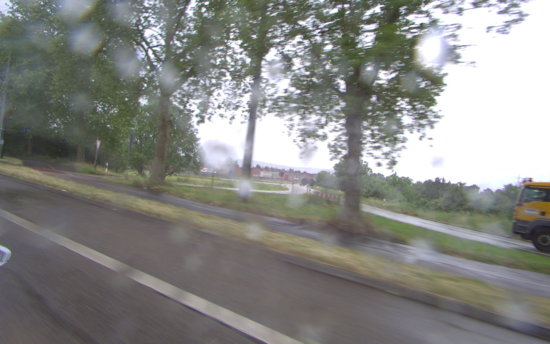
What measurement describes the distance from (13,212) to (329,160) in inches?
571

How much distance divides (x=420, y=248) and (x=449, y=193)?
94.1 ft

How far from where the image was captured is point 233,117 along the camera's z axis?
65.3ft

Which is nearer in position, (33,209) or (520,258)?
(33,209)

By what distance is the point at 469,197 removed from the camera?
3116 cm

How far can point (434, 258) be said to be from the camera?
280 inches

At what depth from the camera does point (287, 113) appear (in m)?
8.99

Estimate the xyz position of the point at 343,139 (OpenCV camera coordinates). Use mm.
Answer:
(4040, -2363, 17082)

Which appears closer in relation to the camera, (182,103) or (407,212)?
(182,103)

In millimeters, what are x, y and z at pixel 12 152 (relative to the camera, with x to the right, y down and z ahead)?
(-34743, -3401, 37287)

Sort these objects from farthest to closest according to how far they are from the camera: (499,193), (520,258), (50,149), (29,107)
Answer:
(50,149) → (499,193) → (29,107) → (520,258)

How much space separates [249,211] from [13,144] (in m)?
42.4

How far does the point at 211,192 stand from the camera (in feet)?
62.6

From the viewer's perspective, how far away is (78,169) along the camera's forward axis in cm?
2621

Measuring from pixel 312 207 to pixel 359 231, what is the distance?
28.2 ft

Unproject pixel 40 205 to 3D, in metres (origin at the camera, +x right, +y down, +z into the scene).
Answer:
(-6.27, 0.66, 7.51)

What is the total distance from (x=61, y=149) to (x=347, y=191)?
41.8m

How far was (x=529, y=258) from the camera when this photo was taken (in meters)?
8.94

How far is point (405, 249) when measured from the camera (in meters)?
7.81

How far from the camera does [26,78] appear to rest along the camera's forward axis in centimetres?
2466

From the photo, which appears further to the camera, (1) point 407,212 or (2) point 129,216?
(1) point 407,212

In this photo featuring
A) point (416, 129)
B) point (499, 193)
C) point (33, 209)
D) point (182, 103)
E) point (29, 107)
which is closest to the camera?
point (33, 209)

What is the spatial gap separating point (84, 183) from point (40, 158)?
2857 centimetres
